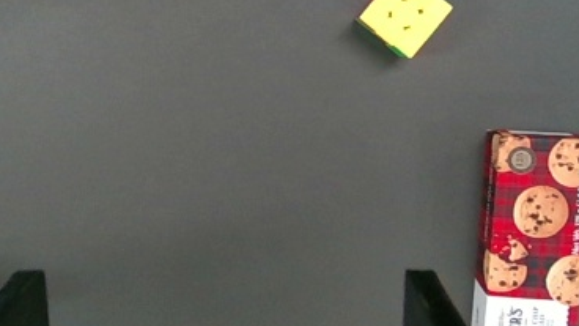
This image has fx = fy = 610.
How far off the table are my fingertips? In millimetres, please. 428
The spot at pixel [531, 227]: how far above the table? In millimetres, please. 41
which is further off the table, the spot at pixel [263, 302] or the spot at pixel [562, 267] spot at pixel [562, 267]
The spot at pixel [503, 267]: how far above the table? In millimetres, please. 40
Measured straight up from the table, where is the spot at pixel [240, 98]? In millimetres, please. 0
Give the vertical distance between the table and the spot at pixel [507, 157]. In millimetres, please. 40
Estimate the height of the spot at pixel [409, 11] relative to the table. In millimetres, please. 57
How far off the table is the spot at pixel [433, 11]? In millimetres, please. 58
